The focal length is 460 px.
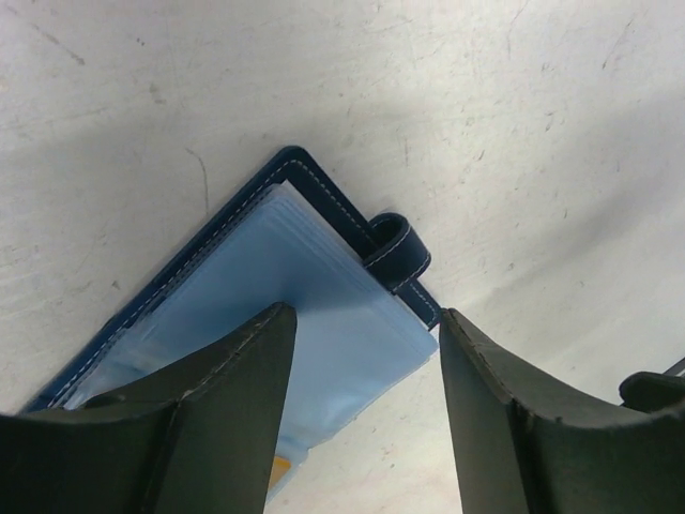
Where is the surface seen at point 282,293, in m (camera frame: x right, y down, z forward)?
(-0.019, 0.012, 0.150)

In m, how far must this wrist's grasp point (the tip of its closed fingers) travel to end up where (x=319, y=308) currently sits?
0.016

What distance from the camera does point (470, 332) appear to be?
11.3cm

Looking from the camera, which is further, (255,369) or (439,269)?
(439,269)

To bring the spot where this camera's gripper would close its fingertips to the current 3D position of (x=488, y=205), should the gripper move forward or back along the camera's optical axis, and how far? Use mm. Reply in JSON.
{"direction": "forward", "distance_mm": 42}

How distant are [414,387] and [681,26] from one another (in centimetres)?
20.9

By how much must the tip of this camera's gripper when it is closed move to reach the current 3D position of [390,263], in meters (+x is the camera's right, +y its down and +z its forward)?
(0.009, -0.016, 0.010)

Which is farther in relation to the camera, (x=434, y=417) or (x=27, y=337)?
(x=434, y=417)

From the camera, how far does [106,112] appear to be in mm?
116

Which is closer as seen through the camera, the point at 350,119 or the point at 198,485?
the point at 198,485

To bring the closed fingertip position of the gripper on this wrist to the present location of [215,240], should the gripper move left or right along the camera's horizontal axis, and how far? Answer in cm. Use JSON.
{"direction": "left", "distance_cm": 4.4}

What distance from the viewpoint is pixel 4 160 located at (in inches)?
4.38

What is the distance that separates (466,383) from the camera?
100mm

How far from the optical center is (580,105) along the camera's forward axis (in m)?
0.191

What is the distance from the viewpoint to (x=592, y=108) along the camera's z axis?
19.5 cm

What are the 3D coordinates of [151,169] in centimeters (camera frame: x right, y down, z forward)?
(-5.0, -2.3, 12.6)

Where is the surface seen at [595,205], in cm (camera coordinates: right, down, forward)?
(13.1, -2.7, 22.8)

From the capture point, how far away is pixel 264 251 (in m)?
0.140

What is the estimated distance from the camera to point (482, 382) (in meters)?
0.084

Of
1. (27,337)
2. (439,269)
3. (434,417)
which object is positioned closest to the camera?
(27,337)

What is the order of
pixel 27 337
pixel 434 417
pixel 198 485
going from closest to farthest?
pixel 198 485 → pixel 27 337 → pixel 434 417

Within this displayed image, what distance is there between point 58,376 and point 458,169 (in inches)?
5.83

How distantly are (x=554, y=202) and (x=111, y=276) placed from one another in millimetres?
185

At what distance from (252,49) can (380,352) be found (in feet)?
0.359

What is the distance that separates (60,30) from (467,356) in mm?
113

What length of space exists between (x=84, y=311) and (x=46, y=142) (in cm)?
4.7

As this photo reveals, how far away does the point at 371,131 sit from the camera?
15.1 cm
